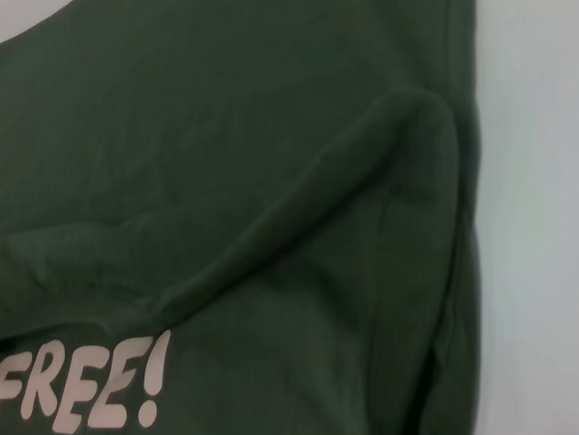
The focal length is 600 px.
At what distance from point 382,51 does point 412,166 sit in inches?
3.13

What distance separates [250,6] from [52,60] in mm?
247

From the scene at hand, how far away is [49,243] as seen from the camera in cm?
44.7

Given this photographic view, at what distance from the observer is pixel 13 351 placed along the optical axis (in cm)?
42.0

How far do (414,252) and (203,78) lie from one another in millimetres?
219

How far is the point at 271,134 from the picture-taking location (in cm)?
35.5

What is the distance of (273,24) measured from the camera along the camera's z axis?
39.6 centimetres

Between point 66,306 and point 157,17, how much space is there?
0.239m

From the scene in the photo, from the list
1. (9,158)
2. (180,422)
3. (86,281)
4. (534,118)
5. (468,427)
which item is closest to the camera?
(468,427)

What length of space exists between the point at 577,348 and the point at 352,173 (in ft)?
0.406

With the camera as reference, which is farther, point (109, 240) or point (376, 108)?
point (109, 240)

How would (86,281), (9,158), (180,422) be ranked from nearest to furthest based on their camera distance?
(180,422) < (86,281) < (9,158)

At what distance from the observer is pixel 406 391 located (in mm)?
244

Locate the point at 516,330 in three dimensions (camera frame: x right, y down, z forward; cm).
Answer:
(8.6, 4.3, 23.1)

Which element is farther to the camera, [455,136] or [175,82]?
[175,82]

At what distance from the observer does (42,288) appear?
430 millimetres

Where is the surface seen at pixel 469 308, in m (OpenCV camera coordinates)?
(0.072, 0.037, 0.244)

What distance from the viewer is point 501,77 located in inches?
11.14

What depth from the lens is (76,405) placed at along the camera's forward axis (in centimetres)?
35.8

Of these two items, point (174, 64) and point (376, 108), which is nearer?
point (376, 108)

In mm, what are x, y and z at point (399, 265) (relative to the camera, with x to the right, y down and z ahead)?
(49, 22, 268)

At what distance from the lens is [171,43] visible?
1.510 feet

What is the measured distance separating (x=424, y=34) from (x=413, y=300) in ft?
0.468
